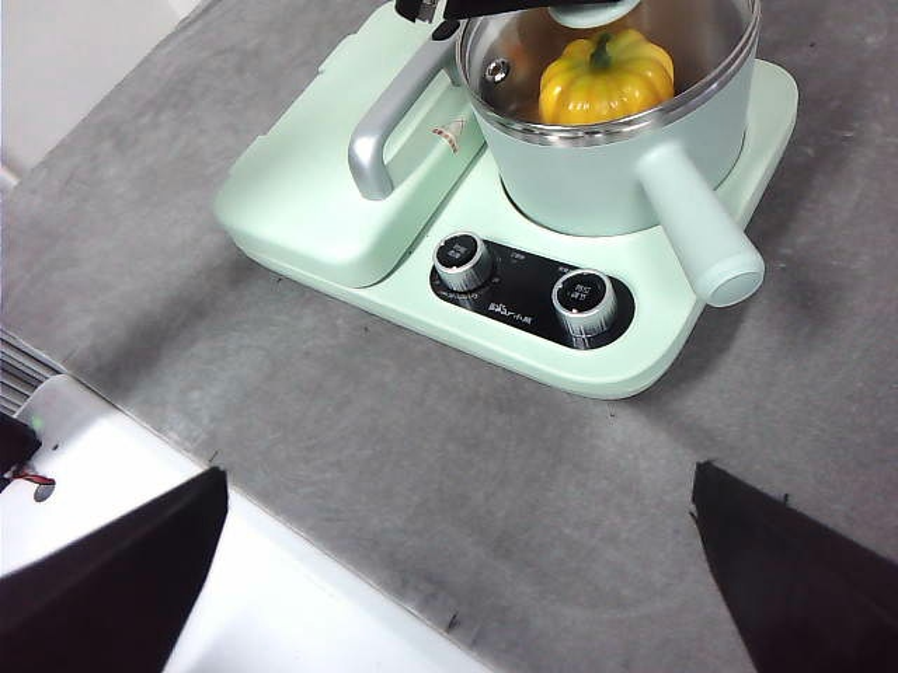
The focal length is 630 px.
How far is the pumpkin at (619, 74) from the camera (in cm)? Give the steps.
Actual size ≈ 7.9 cm
Edges: (539, 86), (673, 67)
Size in pixels = sqrt((673 - 539)^2 + (86 - 67)^2) = 135 px
Distance from the camera = focal length * actual size / size in pixels = 630 * 7.9 / 135 = 36.9 cm
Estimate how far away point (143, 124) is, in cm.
75.3
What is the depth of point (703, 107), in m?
0.320
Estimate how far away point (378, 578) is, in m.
0.373
